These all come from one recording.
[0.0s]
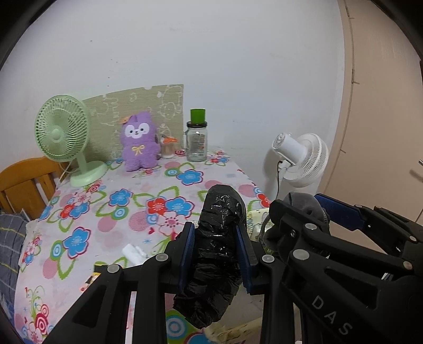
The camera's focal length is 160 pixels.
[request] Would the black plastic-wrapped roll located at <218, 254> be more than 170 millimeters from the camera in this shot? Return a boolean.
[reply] False
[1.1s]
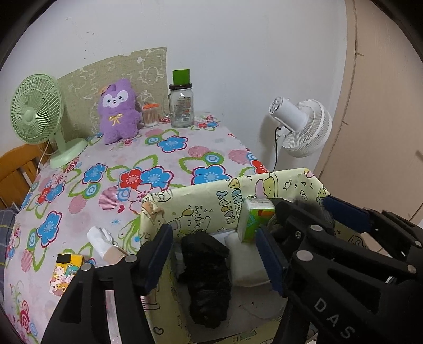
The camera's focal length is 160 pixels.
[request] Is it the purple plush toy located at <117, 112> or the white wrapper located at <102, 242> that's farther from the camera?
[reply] Farther: the purple plush toy
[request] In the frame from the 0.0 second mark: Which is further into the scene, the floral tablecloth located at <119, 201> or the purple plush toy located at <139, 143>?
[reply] That would be the purple plush toy.
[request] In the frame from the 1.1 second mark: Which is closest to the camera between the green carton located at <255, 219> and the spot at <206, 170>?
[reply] Closer: the green carton located at <255, 219>
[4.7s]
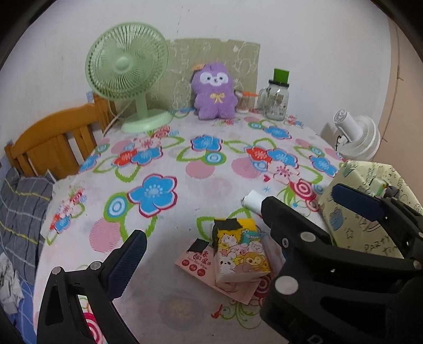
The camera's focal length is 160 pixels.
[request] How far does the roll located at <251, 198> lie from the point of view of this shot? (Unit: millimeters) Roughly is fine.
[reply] 224 millimeters.
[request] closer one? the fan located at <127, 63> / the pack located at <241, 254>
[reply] The pack is nearer.
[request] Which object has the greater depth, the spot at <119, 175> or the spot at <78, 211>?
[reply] That would be the spot at <119, 175>.
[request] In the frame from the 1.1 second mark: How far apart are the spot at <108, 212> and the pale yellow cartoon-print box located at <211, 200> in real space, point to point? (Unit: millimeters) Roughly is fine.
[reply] Roughly 202 millimeters.
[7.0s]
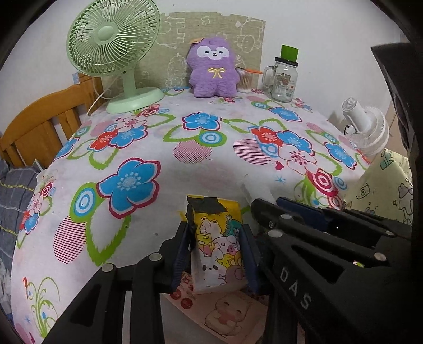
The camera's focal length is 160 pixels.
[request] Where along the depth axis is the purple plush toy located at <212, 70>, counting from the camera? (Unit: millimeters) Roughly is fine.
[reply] About 349 millimeters from the camera.
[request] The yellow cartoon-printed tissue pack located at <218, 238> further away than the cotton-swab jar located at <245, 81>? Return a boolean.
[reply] False
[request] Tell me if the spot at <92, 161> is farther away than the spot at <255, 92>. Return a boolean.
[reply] False
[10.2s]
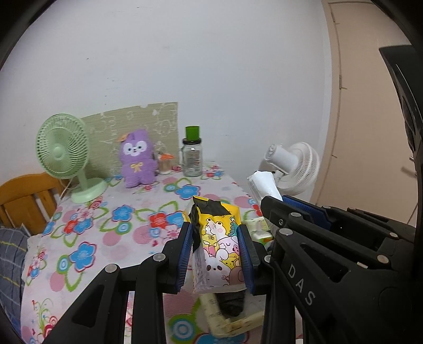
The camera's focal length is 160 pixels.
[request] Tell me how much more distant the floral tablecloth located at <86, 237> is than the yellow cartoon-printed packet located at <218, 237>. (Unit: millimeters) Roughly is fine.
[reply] Depth difference is 213 millimeters.
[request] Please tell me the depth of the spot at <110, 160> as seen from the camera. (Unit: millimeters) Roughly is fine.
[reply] That's 600 millimeters.
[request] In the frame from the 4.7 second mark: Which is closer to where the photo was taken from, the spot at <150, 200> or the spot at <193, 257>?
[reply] It's the spot at <193, 257>.
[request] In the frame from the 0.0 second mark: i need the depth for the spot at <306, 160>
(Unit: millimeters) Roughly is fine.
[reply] Somewhere near 656 millimeters.
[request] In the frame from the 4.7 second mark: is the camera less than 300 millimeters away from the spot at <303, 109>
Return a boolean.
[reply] False
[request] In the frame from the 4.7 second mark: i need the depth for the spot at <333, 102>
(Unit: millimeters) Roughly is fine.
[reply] Somewhere near 601 millimeters.
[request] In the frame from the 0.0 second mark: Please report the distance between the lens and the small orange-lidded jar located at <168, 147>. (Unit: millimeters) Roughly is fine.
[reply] 589 millimeters, roughly.
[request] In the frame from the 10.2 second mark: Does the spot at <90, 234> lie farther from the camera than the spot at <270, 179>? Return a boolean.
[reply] True
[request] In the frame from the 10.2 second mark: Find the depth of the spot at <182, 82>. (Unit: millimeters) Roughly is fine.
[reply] Looks like 566 millimeters.
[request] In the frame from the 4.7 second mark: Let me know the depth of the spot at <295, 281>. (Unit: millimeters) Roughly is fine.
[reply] Roughly 42 millimeters from the viewpoint.
